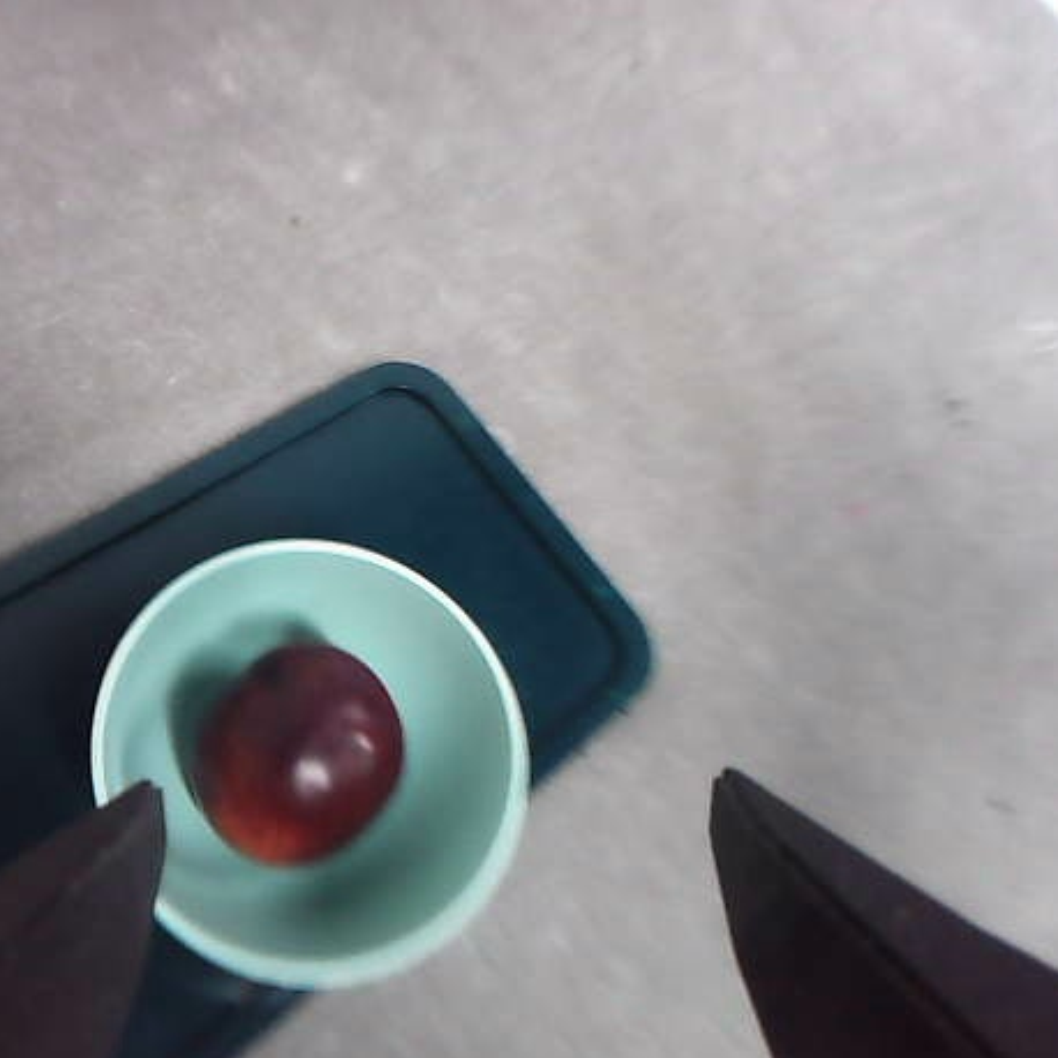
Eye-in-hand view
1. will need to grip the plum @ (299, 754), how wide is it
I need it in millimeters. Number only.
64
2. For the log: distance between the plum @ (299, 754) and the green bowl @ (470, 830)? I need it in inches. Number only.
2.3
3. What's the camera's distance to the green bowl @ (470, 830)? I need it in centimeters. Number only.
31.4
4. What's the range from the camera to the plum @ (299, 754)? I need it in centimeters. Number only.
29.7
